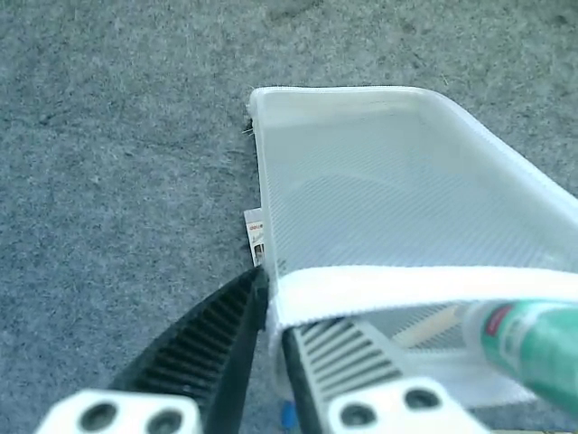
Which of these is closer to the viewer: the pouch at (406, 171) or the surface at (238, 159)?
the pouch at (406, 171)
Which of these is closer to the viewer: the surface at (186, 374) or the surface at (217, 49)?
the surface at (186, 374)
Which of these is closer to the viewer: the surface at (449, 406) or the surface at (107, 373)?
the surface at (449, 406)
